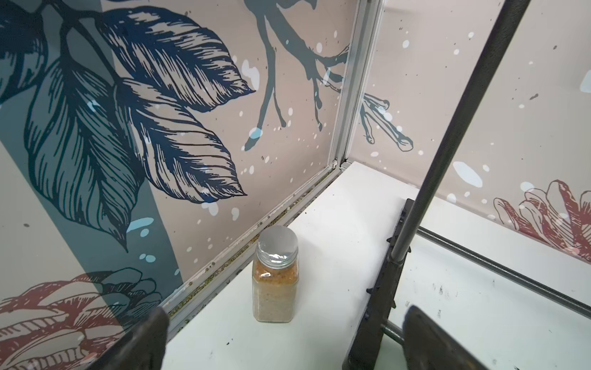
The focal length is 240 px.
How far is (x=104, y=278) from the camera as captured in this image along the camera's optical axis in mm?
257

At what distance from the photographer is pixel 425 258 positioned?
395mm

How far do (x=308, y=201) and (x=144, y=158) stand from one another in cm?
30.6

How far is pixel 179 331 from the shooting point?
0.932 feet

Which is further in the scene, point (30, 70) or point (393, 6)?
point (393, 6)

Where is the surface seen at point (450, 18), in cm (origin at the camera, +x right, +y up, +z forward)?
(26.8, 27.1, 42.8)

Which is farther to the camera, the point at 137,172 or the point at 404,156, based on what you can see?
the point at 404,156

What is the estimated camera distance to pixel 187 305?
328 mm

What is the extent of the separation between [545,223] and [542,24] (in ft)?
1.061

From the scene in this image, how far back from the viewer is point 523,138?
0.443 m

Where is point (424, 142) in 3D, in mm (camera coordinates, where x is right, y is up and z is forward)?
(280, 87, 536)

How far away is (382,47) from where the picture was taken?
1.655 feet

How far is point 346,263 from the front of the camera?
37.2 centimetres

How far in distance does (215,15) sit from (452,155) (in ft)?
0.927

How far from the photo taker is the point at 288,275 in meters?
0.248

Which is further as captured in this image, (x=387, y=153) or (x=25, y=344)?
(x=387, y=153)

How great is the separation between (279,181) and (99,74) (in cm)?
33.9
